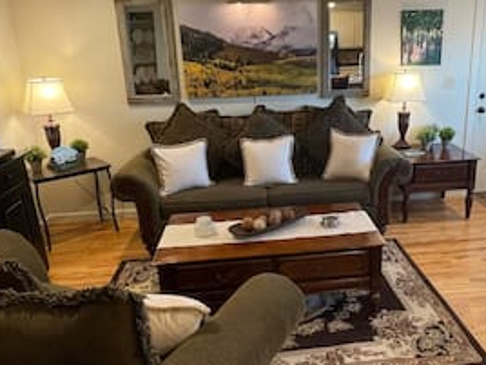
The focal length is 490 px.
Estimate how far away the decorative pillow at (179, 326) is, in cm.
134.2
